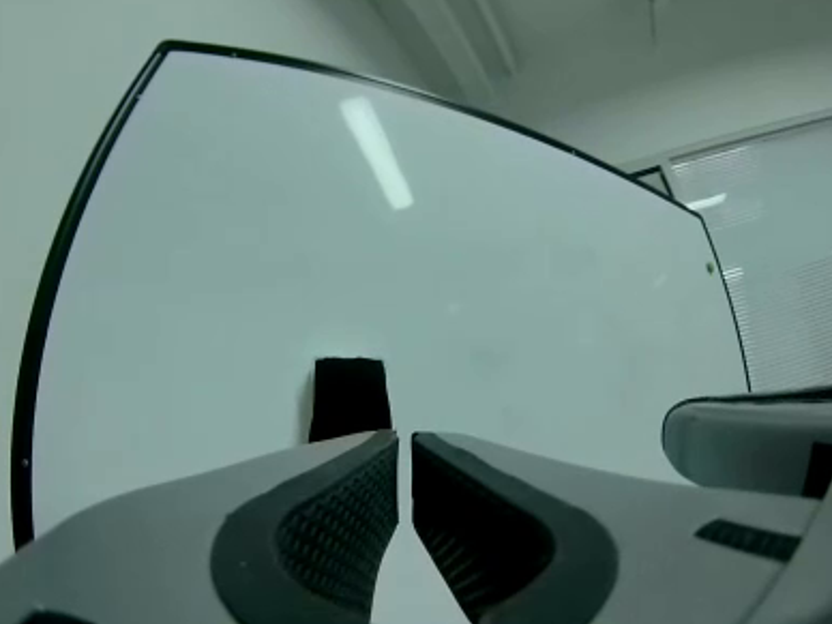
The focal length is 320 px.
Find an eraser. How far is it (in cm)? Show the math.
Pixel: (348, 399)
Edge pixels: (312, 398), (387, 398)
Size in the image = 387 - 312 = 75 px
True size ≈ 5.4 cm
Distance = focal length · true size / size in the image = 320 · 5.4 / 75 = 23.0 cm
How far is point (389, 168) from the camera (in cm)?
33.4
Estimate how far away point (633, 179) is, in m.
0.56
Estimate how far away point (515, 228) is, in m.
0.37
